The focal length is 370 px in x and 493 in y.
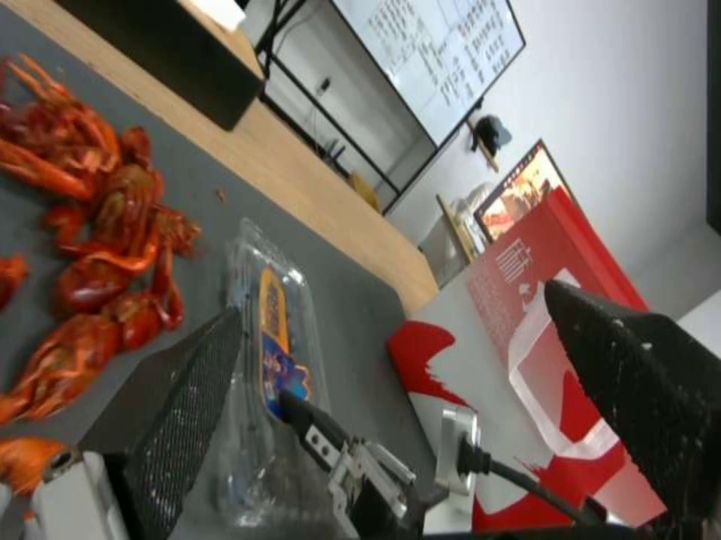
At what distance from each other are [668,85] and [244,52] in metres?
3.75

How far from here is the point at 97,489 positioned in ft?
0.21

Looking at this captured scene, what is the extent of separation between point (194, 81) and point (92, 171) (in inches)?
9.55

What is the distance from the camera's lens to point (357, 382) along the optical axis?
43.6cm

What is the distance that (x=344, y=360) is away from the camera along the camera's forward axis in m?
0.44

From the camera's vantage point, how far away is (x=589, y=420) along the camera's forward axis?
371 mm

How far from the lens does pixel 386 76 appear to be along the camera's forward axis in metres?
2.44

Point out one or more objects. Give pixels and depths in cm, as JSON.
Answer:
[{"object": "container", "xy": [279, 323], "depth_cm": 36.0}]

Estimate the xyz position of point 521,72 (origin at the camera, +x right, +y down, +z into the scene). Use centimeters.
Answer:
(118.0, -107.1, 262.1)

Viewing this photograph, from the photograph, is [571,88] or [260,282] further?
[571,88]

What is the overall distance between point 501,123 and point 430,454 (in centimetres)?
263.2

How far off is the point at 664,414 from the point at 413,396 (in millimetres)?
453

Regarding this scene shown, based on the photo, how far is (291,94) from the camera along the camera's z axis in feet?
8.20

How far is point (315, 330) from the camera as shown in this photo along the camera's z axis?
0.41 meters

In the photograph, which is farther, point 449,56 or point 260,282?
point 449,56

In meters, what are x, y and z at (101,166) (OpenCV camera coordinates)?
(-0.194, -0.059, 0.275)

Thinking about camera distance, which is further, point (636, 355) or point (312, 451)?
point (312, 451)

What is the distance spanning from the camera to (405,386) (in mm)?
522
